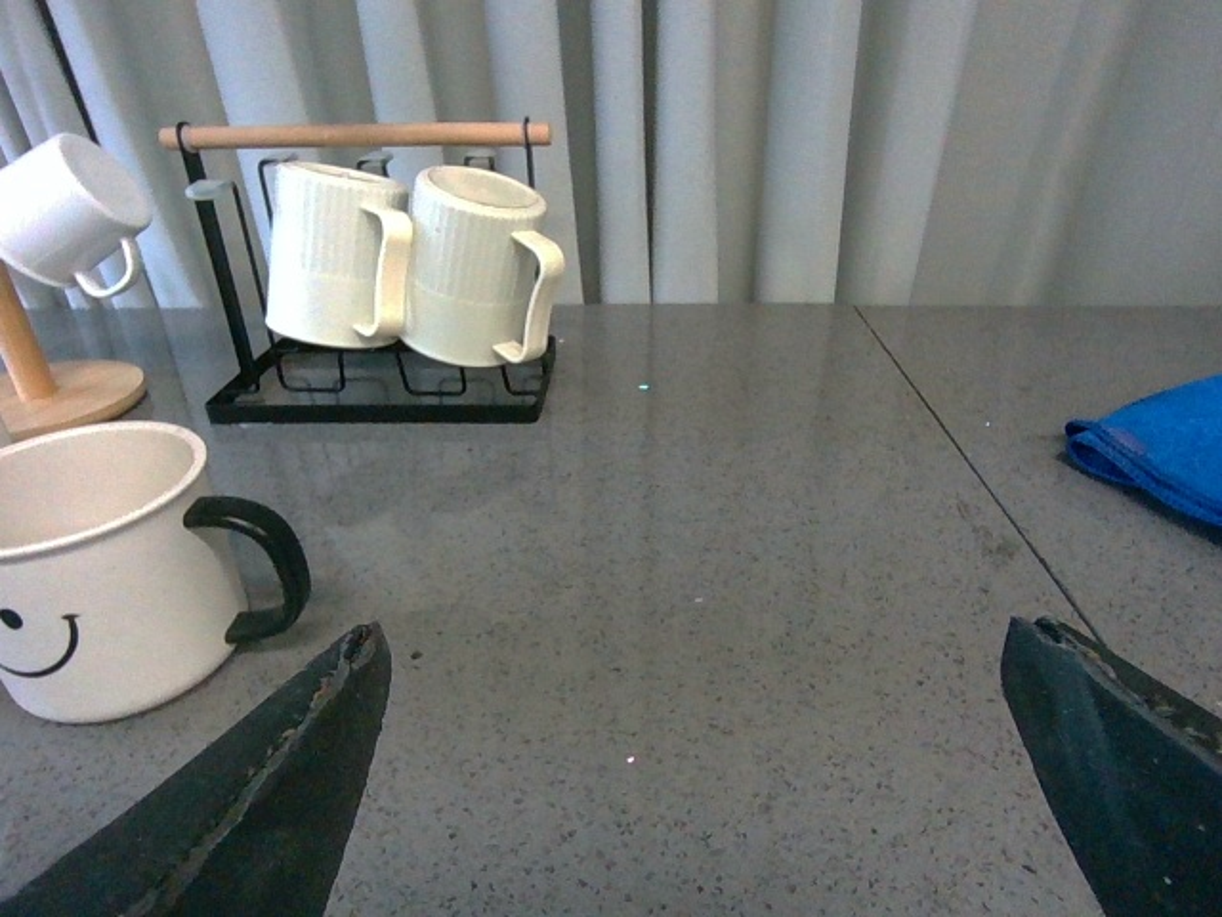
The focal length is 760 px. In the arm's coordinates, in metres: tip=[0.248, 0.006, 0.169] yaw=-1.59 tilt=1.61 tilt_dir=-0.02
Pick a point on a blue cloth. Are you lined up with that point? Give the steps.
Blue cloth: pixel (1159, 444)
Going straight down, the gripper lands: below the picture
Error right in the picture: about 0.281 m
Error up in the picture: about 0.282 m
Picture right, in the arm's axes = (cos(yaw), sin(yaw)) = (cos(-1.59), sin(-1.59)) = (-0.019, -1.000)
Picture up, in the arm's axes = (-sin(yaw), cos(yaw)) = (1.000, -0.019)
Move = error right * picture right + error up * picture up = 0.281 * (-0.019, -1.000) + 0.282 * (1.000, -0.019) = (0.277, -0.286) m
Goal = tip + move = (0.248, 0.006) + (0.277, -0.286) = (0.525, -0.280) m
Distance to move = sqrt(0.277^2 + (-0.286)^2) = 0.398 m
Lined up (within 0.02 m)? 0.398 >= 0.02, so no
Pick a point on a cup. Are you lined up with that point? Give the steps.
Cup: pixel (121, 583)
Going straight down, the gripper lands: below the picture
Error right in the picture: about -0.183 m
Error up in the picture: about 0.136 m
Picture right, in the arm's axes = (cos(yaw), sin(yaw)) = (cos(-1.59), sin(-1.59)) = (-0.019, -1.000)
Picture up, in the arm's axes = (-sin(yaw), cos(yaw)) = (1.000, -0.019)
Move = error right * picture right + error up * picture up = -0.183 * (-0.019, -1.000) + 0.136 * (1.000, -0.019) = (0.139, 0.180) m
Goal = tip + move = (0.248, 0.006) + (0.139, 0.180) = (0.387, 0.186) m
Distance to move = sqrt(0.139^2 + 0.180^2) = 0.227 m
Lined up (within 0.02 m)? 0.227 >= 0.02, so no
